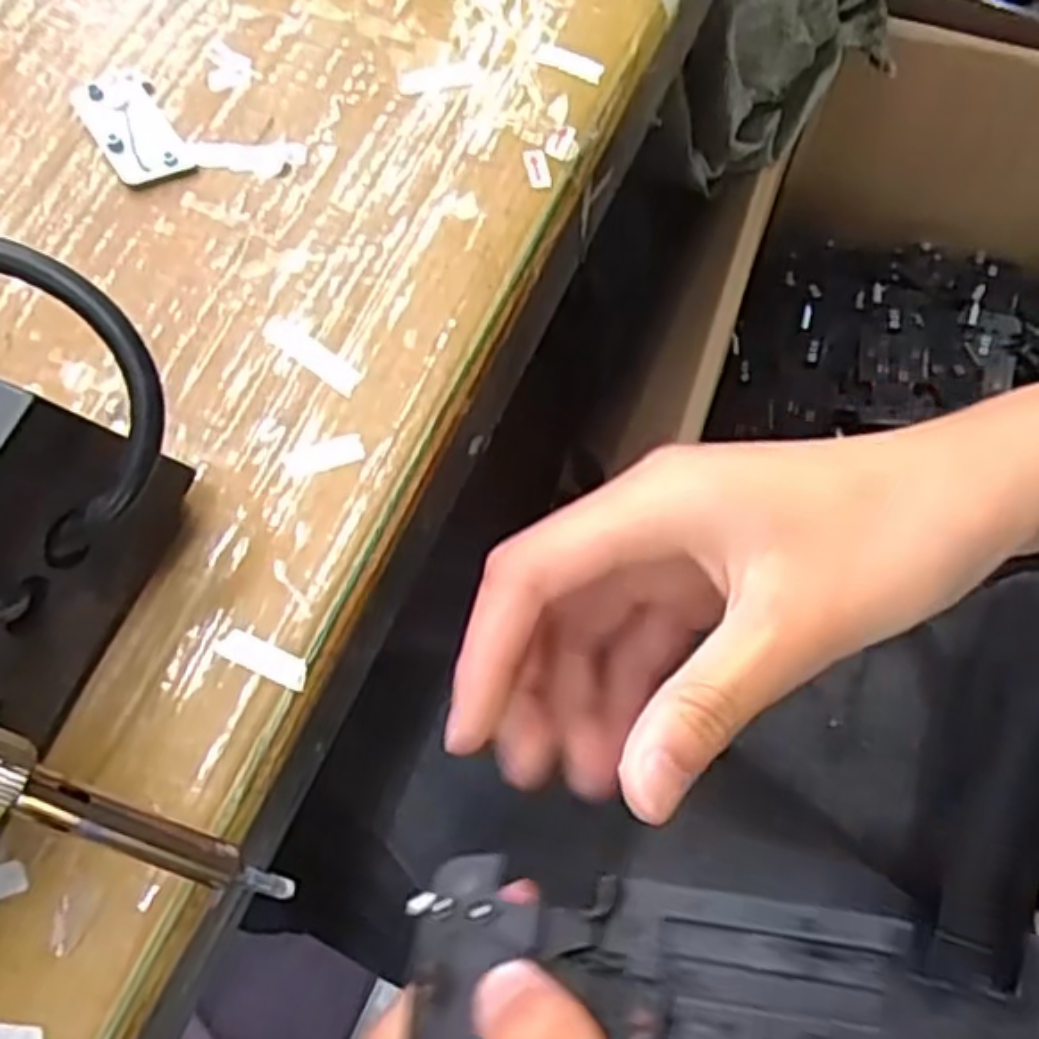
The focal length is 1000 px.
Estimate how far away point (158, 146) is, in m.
0.238
